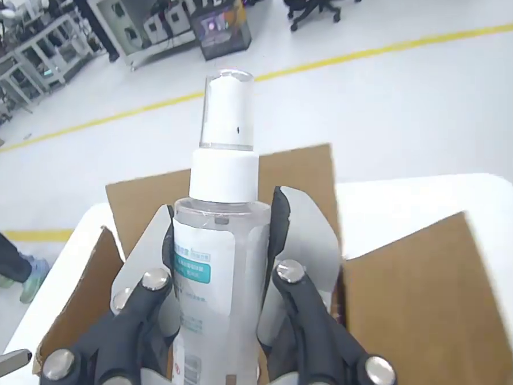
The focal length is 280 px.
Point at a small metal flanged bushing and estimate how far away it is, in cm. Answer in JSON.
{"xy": [60, 362], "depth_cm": 6.7}
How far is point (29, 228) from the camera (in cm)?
214.6
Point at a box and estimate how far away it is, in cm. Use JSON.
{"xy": [418, 299], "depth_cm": 20.2}
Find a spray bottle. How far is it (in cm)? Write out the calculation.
Pixel: (221, 225)
Opposite edges: (174, 229), (268, 233)
Size in pixels = sqrt((268 - 174)^2 + (233 - 229)^2) = 94 px
True size ≈ 3.6 cm
Depth = focal length * true size / size in pixels = 280 * 3.6 / 94 = 10.7 cm
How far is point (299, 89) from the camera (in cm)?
189.5
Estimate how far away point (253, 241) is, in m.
0.102
